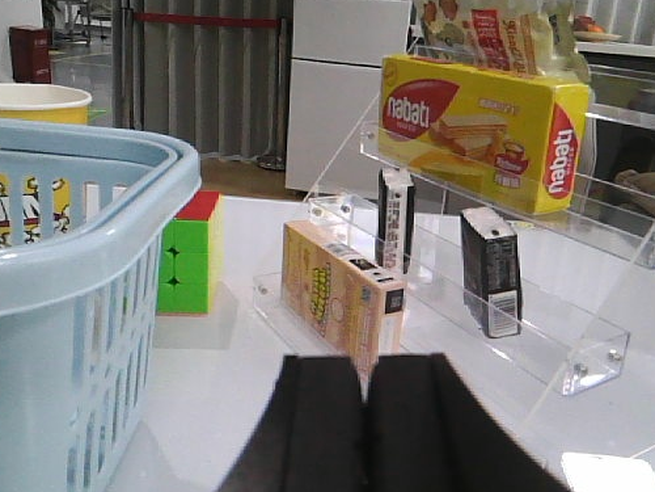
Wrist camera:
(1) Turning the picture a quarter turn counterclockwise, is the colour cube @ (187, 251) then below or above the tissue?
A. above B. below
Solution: B.
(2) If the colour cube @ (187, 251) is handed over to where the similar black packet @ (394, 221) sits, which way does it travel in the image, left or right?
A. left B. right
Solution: B.
